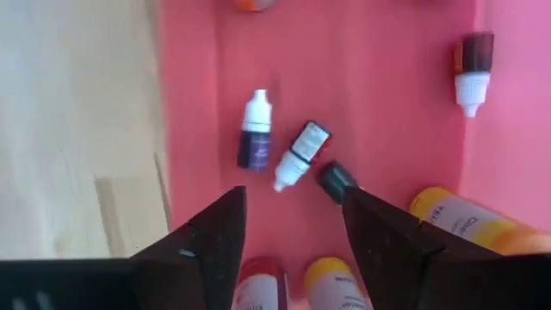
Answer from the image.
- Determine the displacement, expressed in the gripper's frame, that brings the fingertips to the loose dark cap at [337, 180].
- It's 30 millimeters right, 23 millimeters down and 68 millimeters forward in the gripper's frame.
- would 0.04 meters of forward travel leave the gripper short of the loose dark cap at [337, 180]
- yes
